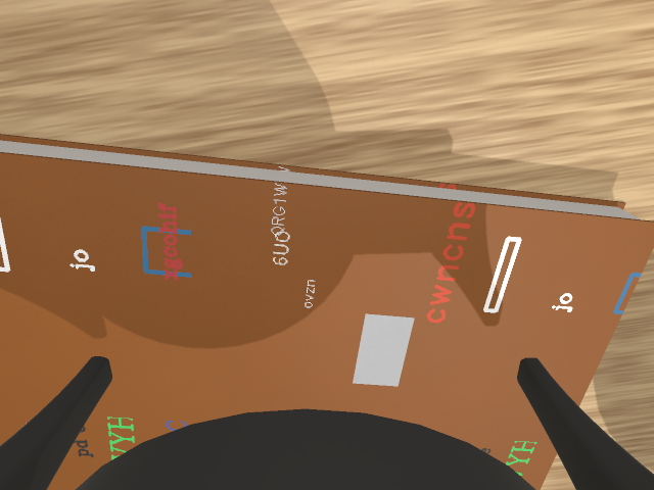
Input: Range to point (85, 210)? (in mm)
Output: 112 millimetres.
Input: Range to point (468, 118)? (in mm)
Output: 124 millimetres.
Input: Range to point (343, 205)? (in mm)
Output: 115 millimetres.
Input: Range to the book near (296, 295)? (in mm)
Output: 125 millimetres.
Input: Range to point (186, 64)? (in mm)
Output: 115 millimetres.
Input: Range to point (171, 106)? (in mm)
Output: 119 millimetres.
